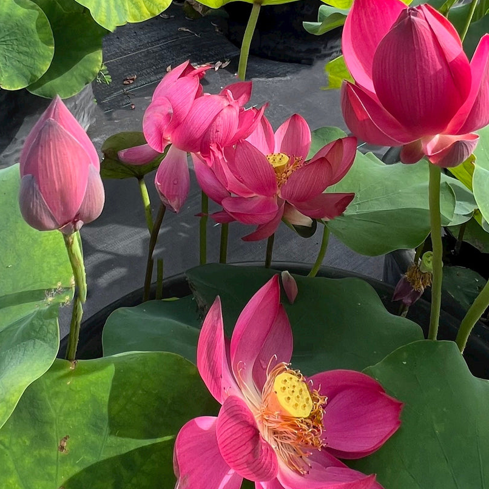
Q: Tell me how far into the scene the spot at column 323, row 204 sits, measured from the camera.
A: 0.715 metres
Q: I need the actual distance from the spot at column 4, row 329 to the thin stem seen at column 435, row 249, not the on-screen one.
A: 0.330 metres
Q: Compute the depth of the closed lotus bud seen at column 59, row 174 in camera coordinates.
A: 0.555 metres
